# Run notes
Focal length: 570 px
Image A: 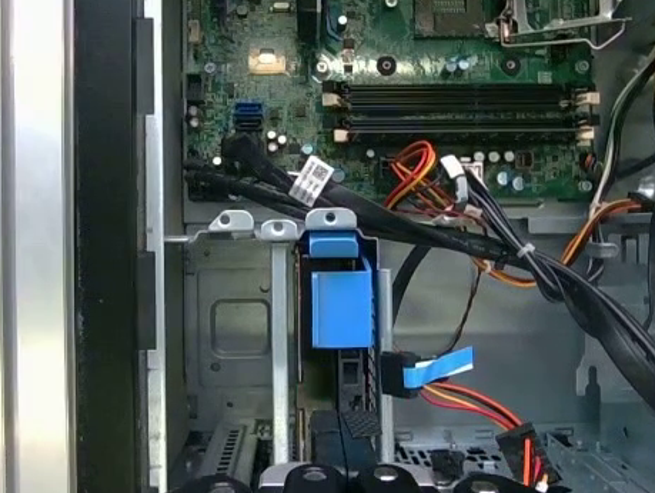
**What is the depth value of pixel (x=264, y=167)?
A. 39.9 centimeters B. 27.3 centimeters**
B.

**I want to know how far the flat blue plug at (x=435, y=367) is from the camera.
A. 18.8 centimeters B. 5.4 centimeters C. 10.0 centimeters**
A.

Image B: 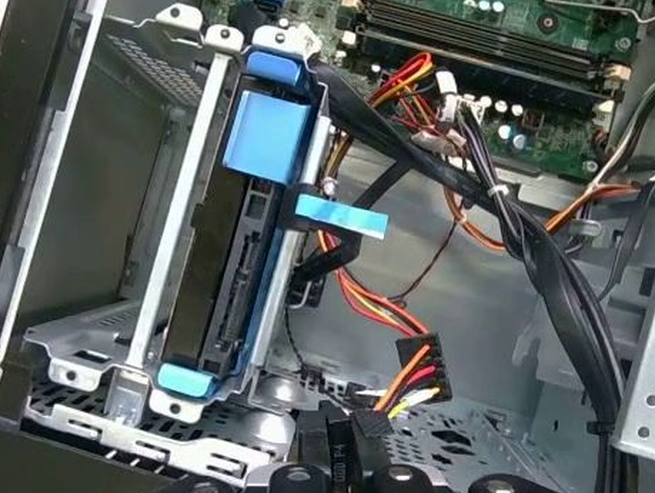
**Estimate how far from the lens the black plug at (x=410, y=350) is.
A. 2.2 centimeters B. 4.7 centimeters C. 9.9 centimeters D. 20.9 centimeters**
D.

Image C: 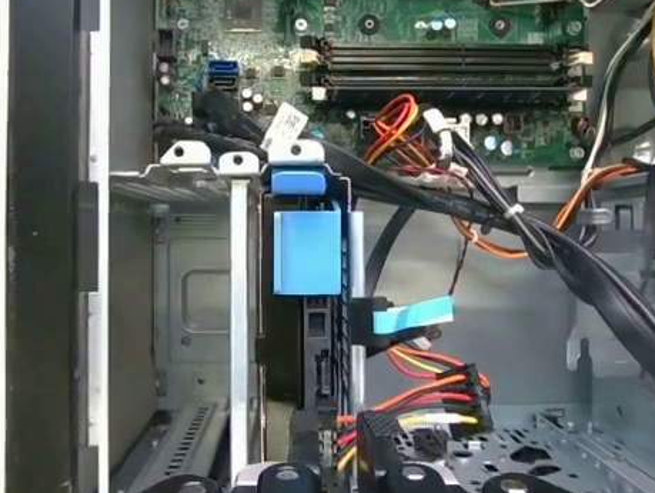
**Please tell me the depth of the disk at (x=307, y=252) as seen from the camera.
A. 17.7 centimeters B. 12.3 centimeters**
A.

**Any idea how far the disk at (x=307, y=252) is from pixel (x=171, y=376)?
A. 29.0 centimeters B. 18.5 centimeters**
B.

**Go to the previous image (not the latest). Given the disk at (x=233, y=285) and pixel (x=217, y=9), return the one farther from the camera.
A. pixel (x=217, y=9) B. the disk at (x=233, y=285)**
A.

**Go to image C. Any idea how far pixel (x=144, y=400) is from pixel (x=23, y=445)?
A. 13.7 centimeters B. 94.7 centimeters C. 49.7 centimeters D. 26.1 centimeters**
A.

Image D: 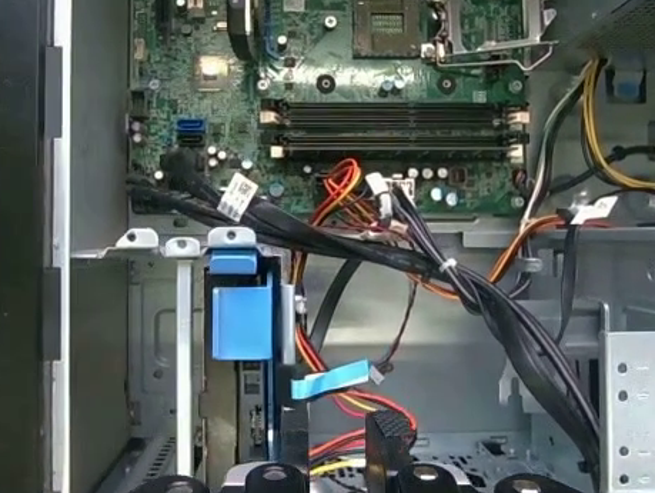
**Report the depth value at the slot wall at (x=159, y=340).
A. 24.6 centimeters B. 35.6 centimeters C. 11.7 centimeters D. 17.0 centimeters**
B.

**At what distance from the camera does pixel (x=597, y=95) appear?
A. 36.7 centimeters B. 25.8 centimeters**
A.

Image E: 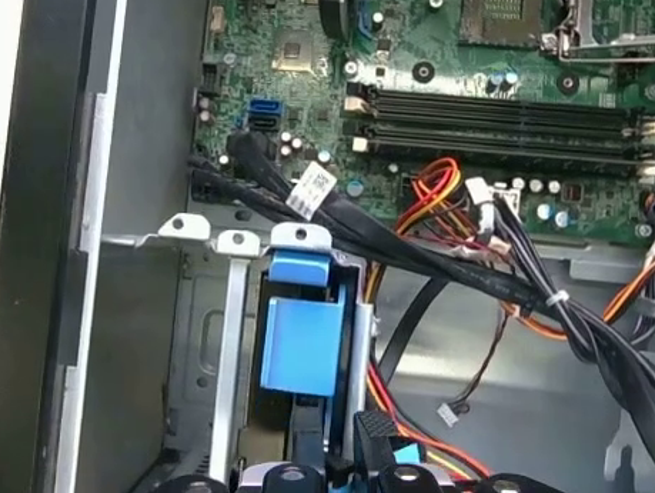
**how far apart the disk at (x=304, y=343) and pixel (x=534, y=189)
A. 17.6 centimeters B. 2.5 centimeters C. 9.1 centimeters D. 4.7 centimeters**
A.

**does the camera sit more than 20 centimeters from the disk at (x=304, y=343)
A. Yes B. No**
B.

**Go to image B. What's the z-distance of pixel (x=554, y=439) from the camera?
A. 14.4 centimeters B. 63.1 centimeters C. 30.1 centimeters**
C.

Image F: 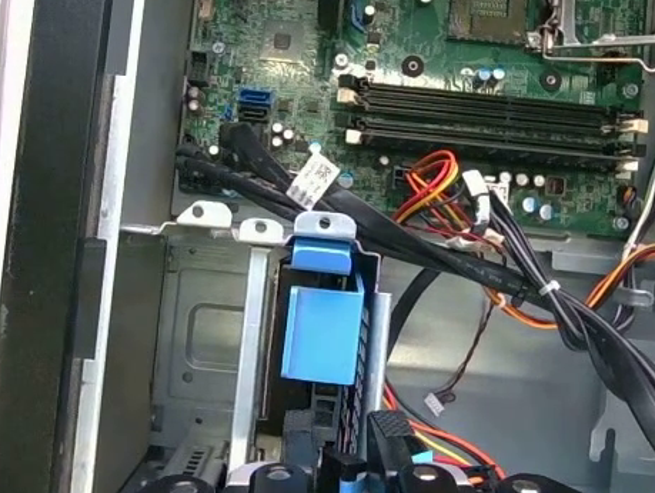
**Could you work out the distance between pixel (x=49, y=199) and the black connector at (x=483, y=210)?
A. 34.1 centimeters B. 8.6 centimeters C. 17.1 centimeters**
C.

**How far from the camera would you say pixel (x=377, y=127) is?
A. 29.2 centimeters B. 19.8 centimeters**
A.

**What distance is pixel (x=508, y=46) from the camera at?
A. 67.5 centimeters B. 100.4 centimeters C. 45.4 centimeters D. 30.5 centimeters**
D.

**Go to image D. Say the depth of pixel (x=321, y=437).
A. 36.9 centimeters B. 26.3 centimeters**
A.

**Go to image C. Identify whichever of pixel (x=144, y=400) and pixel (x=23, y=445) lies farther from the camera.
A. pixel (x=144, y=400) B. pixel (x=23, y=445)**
A.

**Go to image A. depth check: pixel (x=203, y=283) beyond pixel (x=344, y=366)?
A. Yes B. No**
A.

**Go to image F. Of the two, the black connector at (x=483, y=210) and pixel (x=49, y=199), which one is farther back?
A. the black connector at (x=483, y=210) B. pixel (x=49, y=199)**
A.

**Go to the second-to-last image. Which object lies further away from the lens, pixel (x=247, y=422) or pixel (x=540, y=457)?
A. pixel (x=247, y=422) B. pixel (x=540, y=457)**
B.

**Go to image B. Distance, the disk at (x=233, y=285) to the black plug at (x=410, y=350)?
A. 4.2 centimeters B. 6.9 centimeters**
B.

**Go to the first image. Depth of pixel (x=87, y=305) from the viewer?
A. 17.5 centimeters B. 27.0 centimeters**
A.

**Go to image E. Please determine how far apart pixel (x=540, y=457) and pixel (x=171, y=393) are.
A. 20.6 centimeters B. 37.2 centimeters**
A.

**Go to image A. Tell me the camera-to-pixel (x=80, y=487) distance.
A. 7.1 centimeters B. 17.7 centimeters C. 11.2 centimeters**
B.

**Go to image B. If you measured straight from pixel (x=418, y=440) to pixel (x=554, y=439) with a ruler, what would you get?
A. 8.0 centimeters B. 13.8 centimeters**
A.

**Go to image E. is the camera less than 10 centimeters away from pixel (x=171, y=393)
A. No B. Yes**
A.

